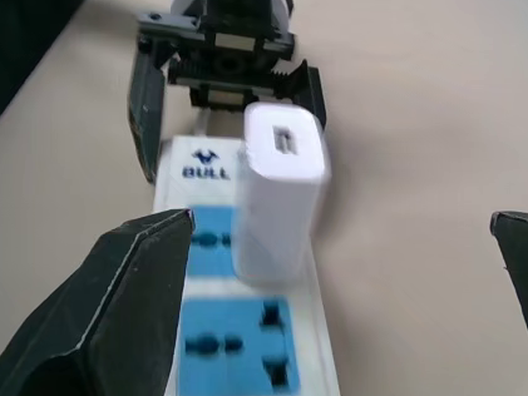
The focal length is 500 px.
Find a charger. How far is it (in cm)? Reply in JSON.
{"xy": [277, 193], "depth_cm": 14.5}
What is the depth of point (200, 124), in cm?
27.0
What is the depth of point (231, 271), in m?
0.169
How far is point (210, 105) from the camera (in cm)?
27.0
